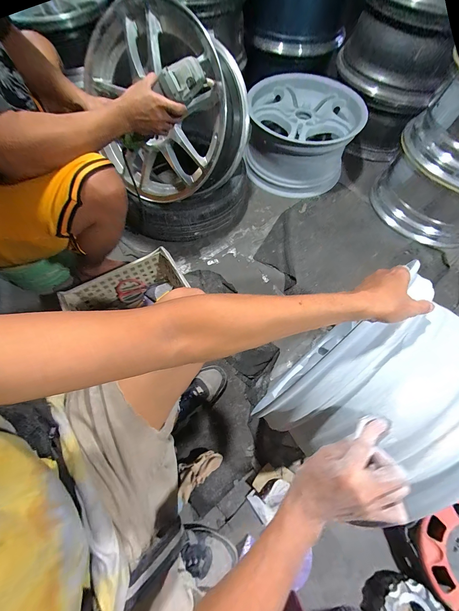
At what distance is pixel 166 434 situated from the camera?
1.474 ft

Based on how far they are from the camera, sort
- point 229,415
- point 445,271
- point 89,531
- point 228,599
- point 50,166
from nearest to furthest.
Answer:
point 228,599
point 89,531
point 50,166
point 229,415
point 445,271

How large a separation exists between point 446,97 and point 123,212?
1026 millimetres

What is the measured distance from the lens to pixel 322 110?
100.7cm

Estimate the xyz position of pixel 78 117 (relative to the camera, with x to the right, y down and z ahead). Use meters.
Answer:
(-0.275, -0.341, 0.449)

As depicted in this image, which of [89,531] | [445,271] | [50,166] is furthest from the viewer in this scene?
[445,271]

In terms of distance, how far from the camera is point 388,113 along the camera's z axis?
110.4 centimetres

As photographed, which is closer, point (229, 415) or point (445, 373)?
point (445, 373)

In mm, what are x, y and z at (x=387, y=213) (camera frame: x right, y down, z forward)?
(688, -402, 1081)

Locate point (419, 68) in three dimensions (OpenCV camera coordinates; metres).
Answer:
(0.745, -0.930, 0.969)

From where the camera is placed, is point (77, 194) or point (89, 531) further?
point (77, 194)

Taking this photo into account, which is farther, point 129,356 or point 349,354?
point 349,354

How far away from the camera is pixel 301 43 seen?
44.53 inches

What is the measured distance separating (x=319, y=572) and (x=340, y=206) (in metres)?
1.170

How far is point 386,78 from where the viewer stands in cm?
103.6

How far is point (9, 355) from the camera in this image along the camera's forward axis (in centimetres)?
17.3

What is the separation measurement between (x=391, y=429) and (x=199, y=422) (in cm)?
48.3

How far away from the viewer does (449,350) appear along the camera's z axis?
0.348 meters

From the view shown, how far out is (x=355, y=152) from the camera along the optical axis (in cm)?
124.6

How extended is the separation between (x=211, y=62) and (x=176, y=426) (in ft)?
3.003

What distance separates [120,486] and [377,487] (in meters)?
0.338

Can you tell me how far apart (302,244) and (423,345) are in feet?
2.152

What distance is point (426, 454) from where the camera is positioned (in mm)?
314
